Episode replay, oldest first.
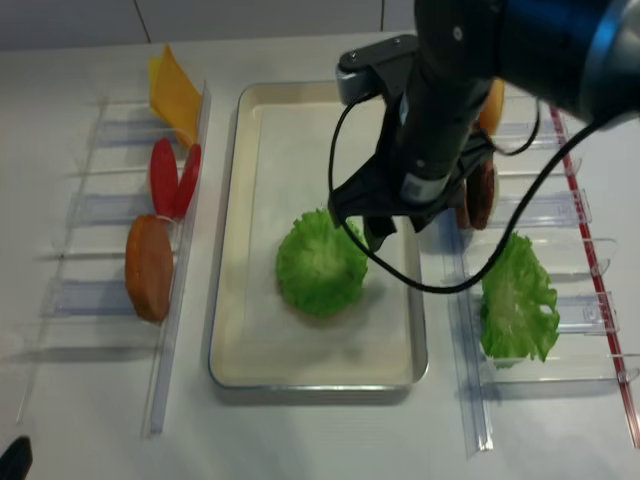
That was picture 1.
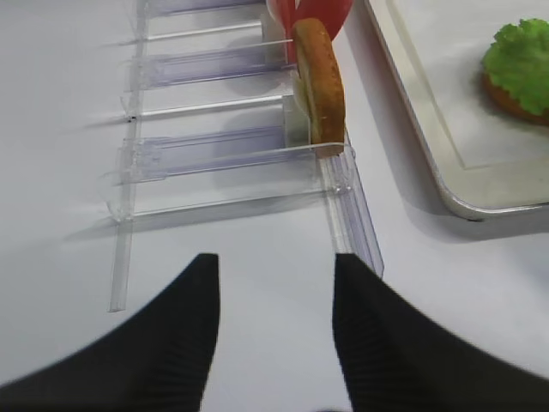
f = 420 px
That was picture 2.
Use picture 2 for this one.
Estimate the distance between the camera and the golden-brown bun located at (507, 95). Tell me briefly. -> Looks like 31.2 centimetres.
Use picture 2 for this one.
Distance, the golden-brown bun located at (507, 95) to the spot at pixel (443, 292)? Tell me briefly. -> Estimated: 15.4 centimetres.
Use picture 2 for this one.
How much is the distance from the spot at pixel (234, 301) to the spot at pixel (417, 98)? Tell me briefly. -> Roughly 21.5 centimetres in a straight line.
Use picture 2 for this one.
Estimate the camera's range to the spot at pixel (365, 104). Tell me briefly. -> 35.1 centimetres.
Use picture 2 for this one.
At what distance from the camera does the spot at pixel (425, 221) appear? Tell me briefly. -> Estimated at 29.6 centimetres.
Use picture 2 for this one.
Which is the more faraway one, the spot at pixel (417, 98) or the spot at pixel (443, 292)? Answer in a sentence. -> The more distant is the spot at pixel (417, 98).
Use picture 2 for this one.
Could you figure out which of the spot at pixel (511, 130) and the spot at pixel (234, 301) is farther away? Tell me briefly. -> The spot at pixel (511, 130), I'd say.
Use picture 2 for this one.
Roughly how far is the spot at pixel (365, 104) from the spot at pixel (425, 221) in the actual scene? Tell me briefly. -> About 11.2 centimetres apart.
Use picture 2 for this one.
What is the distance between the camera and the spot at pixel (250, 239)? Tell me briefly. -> 29.6 centimetres.
